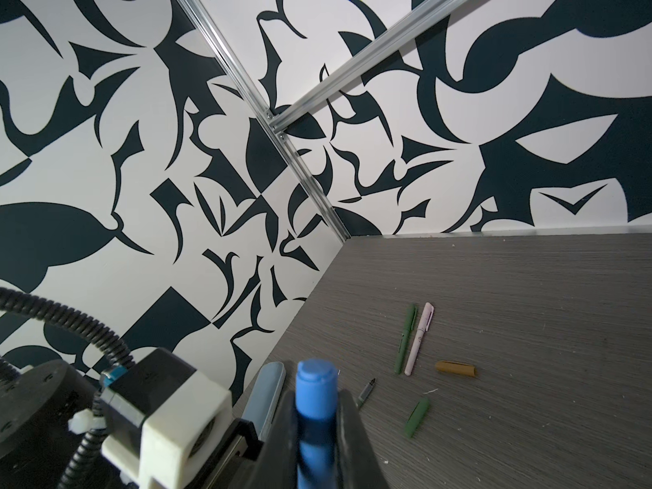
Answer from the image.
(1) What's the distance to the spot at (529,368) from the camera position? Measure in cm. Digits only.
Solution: 38.5
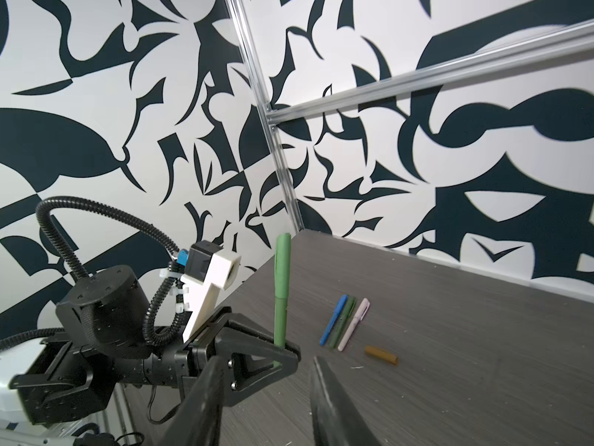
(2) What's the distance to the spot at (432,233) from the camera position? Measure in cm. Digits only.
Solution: 68.3
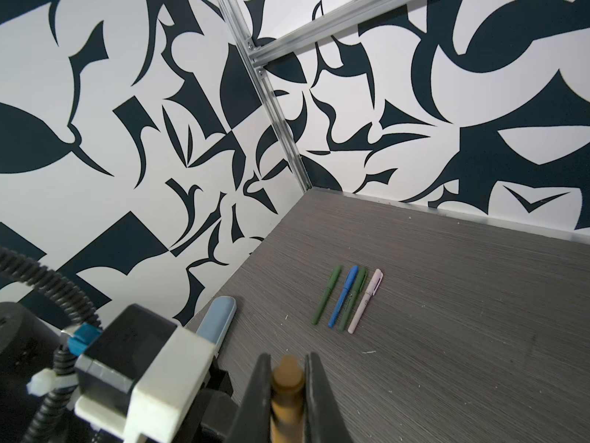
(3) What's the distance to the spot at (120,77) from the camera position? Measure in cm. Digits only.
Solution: 51.1
